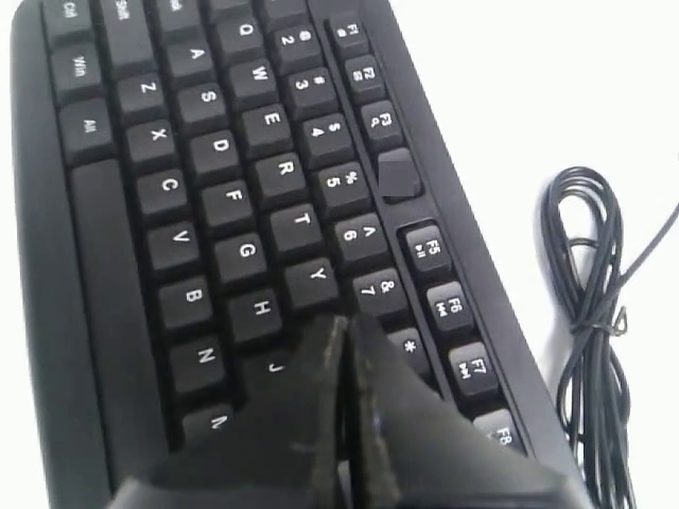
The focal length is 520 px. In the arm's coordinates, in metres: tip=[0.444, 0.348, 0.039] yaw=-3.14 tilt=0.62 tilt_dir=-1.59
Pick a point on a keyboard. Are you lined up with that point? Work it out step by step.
Keyboard: pixel (234, 169)
Going straight down, the gripper lands at: (340, 379)
Offset right in the image ~ -0.035 m
Offset up in the image ~ 0.065 m
Image right, in the arm's axes = (cos(yaw), sin(yaw)) = (cos(-3.14), sin(-3.14)) = (-1.000, -0.002)
Image up, in the arm's axes = (-sin(yaw), cos(yaw)) = (0.002, -1.000)
Move = offset right * image right + offset up * image up = -0.035 * (-1.000, -0.002) + 0.065 * (0.002, -1.000) = (0.035, -0.065) m
Goal = tip + move = (0.444, 0.348) + (0.035, -0.065) = (0.479, 0.283) m
Distance to move = sqrt(0.035**2 + (-0.065)**2) = 0.074 m
Lined up (within 0.02 m)? 0.074 >= 0.02, so no
